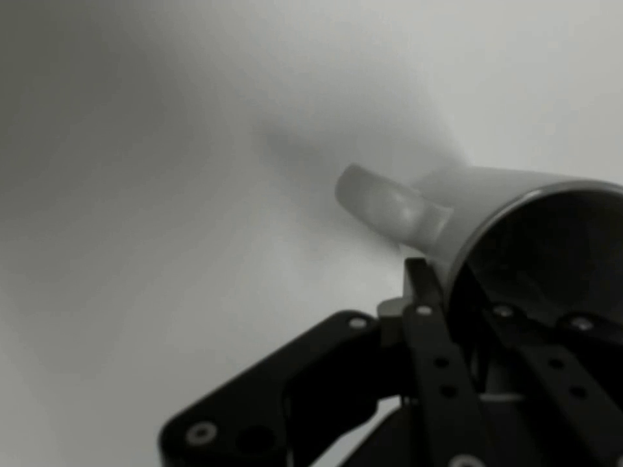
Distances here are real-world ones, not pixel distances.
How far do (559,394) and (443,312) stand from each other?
4.8 cm

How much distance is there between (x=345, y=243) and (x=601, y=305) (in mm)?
139

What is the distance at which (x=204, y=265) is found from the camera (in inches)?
10.71

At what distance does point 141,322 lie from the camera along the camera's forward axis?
0.901 ft

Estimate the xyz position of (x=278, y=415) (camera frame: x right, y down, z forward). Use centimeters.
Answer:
(-0.6, 3.5, 9.2)

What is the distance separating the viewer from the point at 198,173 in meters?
0.260

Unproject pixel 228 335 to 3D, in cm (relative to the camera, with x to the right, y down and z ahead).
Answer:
(-4.8, 6.0, 28.3)

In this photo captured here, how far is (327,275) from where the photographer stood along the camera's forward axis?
0.283 meters

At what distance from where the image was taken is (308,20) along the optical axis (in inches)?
9.84

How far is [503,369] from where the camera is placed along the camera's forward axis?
10.8cm

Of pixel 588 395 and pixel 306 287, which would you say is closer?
pixel 588 395

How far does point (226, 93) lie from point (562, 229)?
0.178 m

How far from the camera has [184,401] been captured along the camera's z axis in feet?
0.947

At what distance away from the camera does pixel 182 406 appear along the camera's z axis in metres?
0.289

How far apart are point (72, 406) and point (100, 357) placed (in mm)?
33

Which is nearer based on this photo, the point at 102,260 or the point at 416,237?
the point at 416,237

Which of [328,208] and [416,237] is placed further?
[328,208]

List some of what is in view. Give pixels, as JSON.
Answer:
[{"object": "mug", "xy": [487, 187]}]
